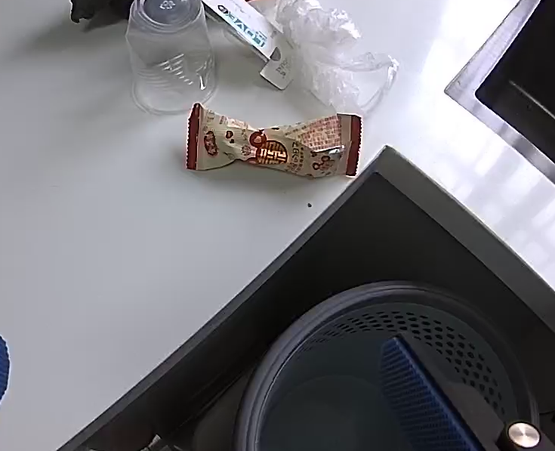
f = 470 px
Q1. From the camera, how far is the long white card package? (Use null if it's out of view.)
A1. 13.7 in

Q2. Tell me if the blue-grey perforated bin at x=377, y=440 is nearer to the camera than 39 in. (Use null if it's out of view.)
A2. yes

